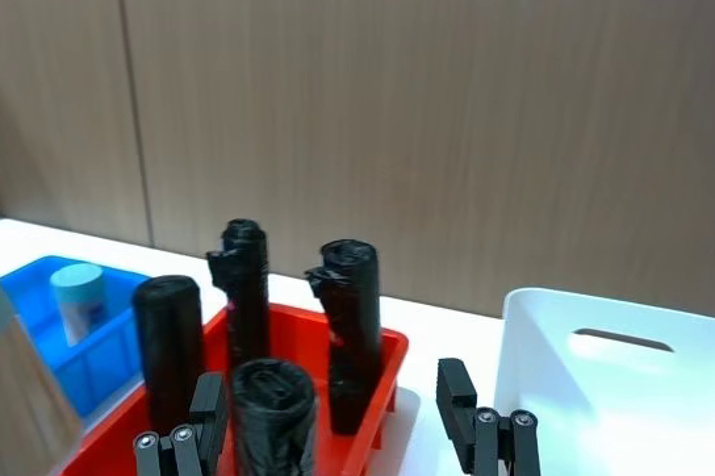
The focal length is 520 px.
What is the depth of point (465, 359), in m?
0.54
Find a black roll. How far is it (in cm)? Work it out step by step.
Pixel: (274, 396)
Opposite edges: (234, 433), (314, 430)
Apparent size = sqrt((314 - 234)**2 + (433 - 430)**2) = 80 px
Physical size ~ 3.9 cm
Distance = focal length * physical size / apparent size = 520 * 3.9 / 80 = 25.4 cm
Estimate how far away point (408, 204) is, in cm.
60.1
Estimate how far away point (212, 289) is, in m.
0.67
